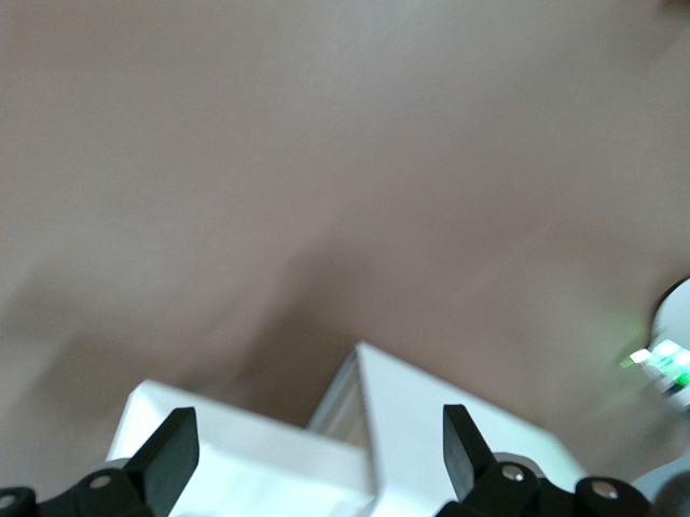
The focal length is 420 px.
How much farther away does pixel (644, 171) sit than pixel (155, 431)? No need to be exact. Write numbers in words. Forty-four centimetres.
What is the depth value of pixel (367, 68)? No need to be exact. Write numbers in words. Fifty-one centimetres.
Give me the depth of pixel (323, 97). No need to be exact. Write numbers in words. Fifty-two centimetres.
